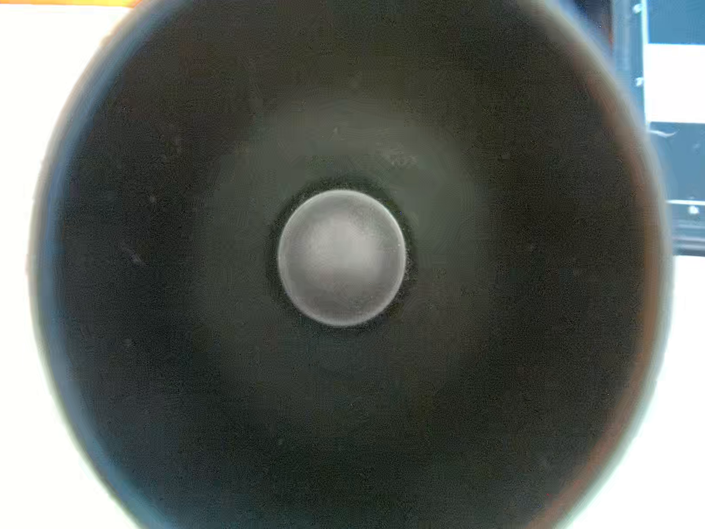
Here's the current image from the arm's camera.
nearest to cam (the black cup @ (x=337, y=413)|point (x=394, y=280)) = the black cup @ (x=337, y=413)
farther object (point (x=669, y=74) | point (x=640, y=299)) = point (x=669, y=74)
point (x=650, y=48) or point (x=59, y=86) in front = point (x=650, y=48)
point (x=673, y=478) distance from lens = 16.5 centimeters
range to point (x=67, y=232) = 5.2 centimeters
